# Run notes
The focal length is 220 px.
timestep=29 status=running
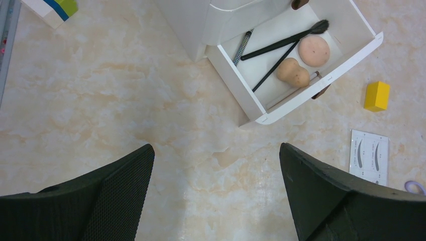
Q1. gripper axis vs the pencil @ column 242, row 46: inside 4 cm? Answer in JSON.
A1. {"answer": false}

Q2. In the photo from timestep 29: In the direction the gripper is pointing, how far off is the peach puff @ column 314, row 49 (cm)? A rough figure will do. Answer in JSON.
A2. {"answer_cm": 26}

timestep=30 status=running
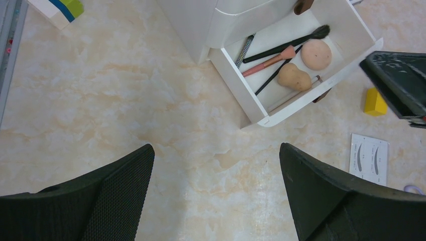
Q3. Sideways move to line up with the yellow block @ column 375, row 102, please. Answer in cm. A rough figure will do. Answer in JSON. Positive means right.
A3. {"right_cm": 29}

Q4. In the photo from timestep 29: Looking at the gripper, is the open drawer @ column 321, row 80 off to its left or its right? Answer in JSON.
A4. {"answer": "right"}

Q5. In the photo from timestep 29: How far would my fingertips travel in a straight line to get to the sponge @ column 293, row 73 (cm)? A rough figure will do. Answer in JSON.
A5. {"answer_cm": 24}

